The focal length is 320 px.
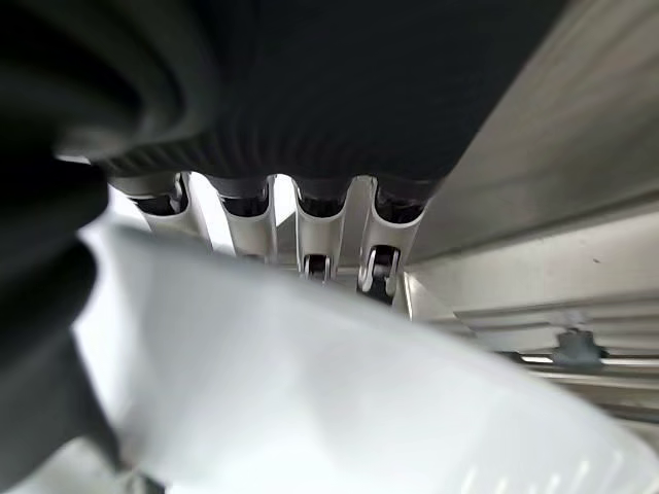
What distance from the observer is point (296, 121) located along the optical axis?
0.06m

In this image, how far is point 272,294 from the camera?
9.9 centimetres

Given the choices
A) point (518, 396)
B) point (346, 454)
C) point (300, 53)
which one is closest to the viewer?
point (300, 53)

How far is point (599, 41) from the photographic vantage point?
3.87 inches

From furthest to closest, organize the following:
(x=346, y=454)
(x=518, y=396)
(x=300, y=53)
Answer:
(x=346, y=454) → (x=518, y=396) → (x=300, y=53)

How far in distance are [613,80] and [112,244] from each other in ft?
0.54

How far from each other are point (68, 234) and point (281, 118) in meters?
0.05

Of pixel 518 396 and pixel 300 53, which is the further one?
pixel 518 396

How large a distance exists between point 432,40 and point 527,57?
18mm

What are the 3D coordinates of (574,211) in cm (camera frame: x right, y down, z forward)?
(7.8, -1.6, 9.8)

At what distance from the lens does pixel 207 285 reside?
0.10 m

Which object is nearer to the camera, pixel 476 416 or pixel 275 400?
pixel 476 416

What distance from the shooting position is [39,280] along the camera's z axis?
0.200ft

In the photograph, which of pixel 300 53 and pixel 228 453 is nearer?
pixel 300 53

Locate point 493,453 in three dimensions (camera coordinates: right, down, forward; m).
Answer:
(0.056, 0.059, 0.102)

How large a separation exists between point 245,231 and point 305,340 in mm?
43

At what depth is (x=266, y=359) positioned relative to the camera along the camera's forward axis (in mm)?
107

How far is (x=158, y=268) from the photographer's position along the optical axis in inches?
3.63

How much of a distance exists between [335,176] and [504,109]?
9.7 centimetres

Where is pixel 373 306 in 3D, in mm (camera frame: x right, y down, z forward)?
(23, 16, 125)

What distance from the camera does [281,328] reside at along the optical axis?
104 millimetres

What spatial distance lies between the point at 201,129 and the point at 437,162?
51 millimetres

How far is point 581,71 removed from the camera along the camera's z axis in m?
0.11
